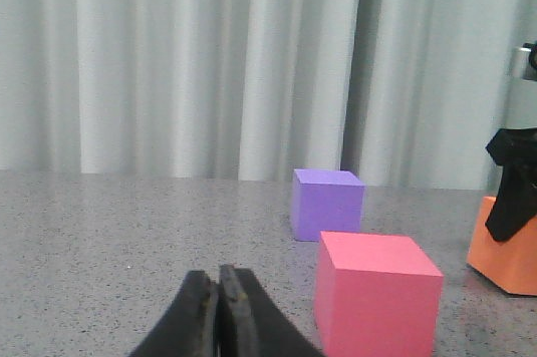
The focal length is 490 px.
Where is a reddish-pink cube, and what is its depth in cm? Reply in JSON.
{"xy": [376, 299], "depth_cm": 28.5}
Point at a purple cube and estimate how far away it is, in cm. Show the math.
Location: (326, 203)
Edges: (291, 203), (362, 208)
Span in pixels = √((362 − 291)² + (208 − 203)²) = 71 px
Real span ≈ 7.0 cm
Depth = focal length × real span / span in pixels = 490 × 7.0 / 71 = 48.3 cm
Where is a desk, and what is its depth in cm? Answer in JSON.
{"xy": [46, 274], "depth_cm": 39.9}
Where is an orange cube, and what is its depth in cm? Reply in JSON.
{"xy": [506, 258], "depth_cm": 39.2}
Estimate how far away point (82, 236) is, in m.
0.482
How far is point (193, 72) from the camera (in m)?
0.689
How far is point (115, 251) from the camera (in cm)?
44.9
